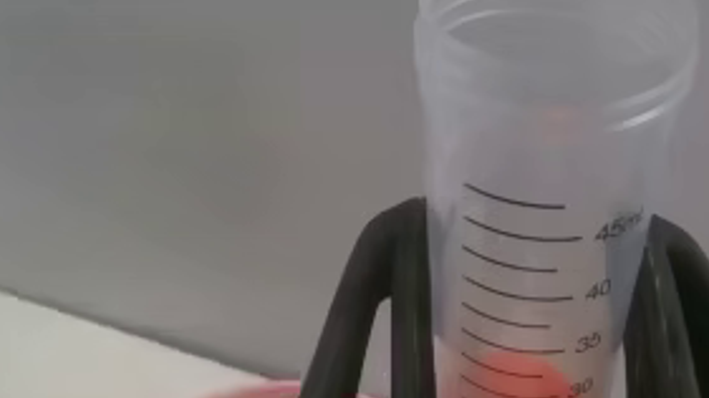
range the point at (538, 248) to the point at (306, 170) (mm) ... 229
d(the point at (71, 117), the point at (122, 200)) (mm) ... 40
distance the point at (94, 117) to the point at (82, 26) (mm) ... 38
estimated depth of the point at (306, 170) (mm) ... 328
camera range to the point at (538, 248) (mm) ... 104
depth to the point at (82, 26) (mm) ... 303
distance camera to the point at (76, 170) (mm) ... 345
